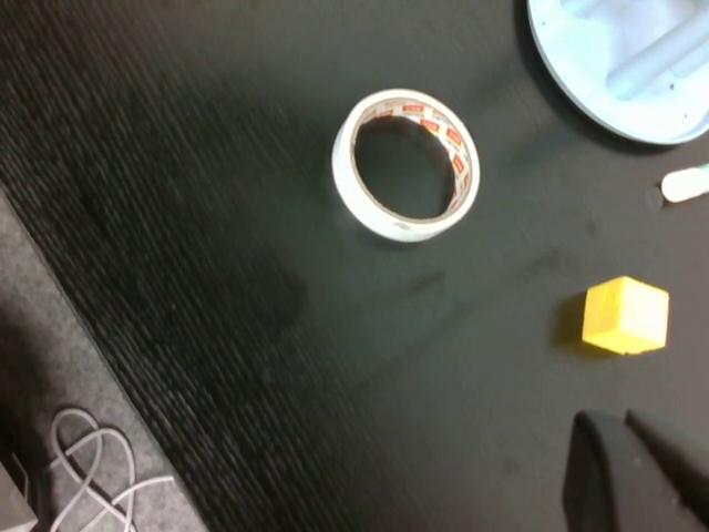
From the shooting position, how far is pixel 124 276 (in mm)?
348

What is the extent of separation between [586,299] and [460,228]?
0.329 feet

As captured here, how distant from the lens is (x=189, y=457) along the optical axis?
33.9 centimetres

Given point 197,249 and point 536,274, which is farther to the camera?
point 536,274

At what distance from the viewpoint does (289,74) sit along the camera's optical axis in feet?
1.343

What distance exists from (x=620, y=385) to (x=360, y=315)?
0.188 m

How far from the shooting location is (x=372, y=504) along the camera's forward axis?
0.367 meters

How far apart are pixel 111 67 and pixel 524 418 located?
0.316 m

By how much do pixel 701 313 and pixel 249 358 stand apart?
33.2 centimetres

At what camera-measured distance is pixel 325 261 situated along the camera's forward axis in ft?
1.278

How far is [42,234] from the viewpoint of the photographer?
33.9cm

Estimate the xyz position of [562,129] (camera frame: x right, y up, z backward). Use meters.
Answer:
(0.154, 0.103, -0.479)

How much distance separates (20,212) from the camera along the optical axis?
33.9 centimetres

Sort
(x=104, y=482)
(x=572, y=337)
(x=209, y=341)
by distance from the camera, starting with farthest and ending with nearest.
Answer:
(x=104, y=482), (x=572, y=337), (x=209, y=341)

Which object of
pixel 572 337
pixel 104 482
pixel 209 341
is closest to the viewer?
pixel 209 341

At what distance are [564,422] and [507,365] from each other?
2.04 inches

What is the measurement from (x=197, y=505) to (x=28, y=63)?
24.6 cm

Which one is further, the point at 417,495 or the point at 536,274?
the point at 536,274

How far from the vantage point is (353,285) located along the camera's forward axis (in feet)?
1.288

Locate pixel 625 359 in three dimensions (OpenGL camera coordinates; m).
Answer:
(0.187, -0.057, -0.450)

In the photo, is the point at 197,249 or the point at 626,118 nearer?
the point at 197,249

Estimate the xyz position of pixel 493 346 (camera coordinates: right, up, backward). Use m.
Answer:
(0.092, -0.045, -0.416)

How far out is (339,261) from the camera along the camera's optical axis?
0.393 metres
